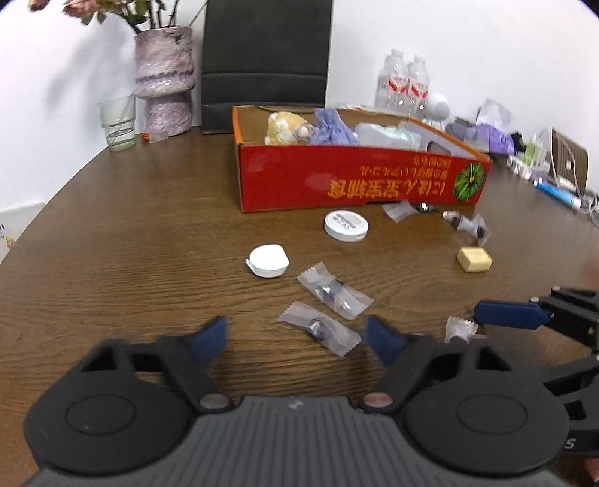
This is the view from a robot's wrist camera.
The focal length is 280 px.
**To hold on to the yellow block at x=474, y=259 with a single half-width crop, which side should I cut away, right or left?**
Left.

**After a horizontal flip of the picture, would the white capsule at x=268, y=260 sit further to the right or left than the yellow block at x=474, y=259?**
Right.

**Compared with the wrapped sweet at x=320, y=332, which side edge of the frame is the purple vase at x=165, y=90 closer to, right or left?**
Left.

